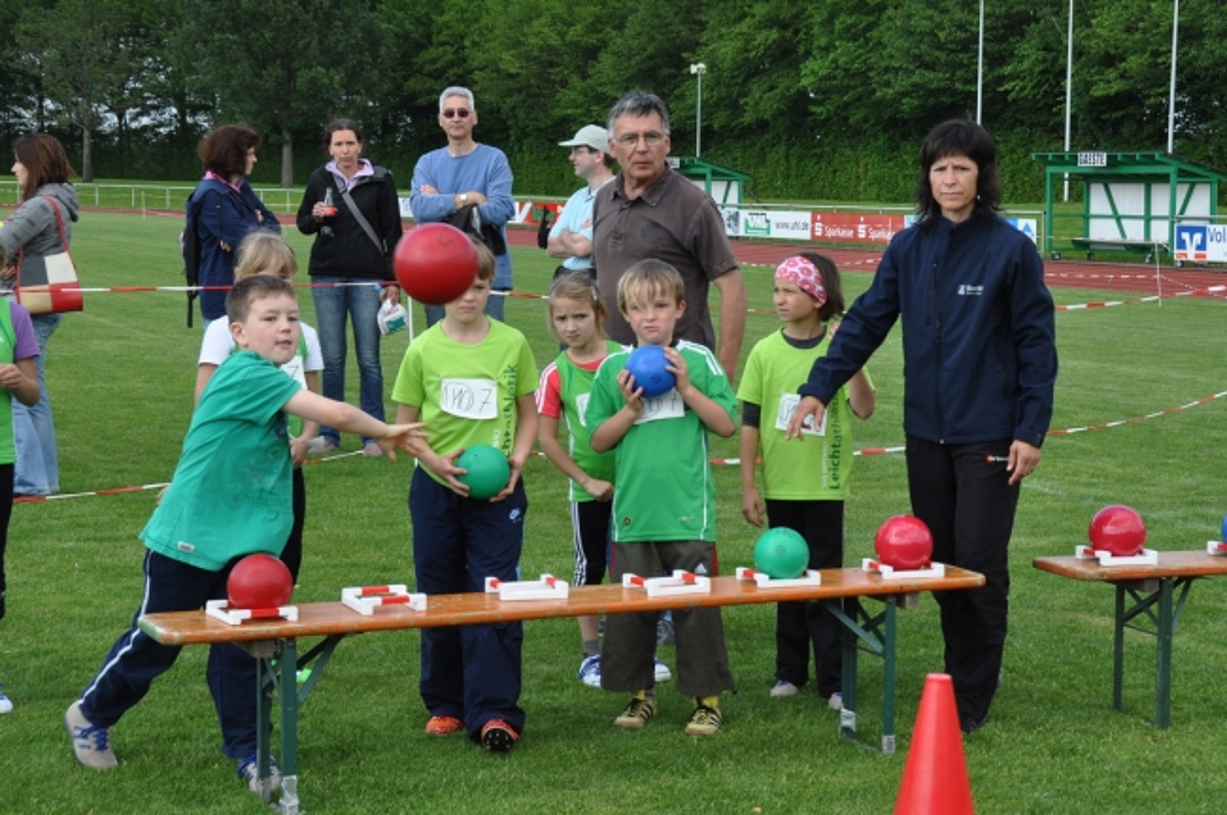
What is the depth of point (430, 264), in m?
5.574
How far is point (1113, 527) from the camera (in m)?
5.984
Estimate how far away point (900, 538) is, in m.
5.629
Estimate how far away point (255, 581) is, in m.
4.895
